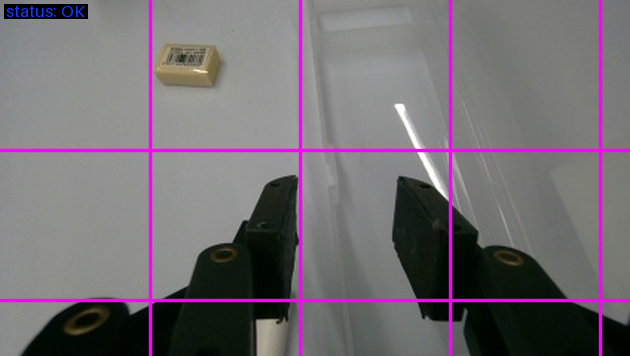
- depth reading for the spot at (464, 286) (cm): 6.8
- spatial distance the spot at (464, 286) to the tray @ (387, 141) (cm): 11.0
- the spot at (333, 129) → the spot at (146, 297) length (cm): 12.1
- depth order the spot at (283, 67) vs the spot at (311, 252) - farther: spot at (283, 67)
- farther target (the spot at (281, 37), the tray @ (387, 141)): spot at (281, 37)
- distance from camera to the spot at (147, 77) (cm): 19.7
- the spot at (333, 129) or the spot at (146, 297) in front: spot at (146, 297)
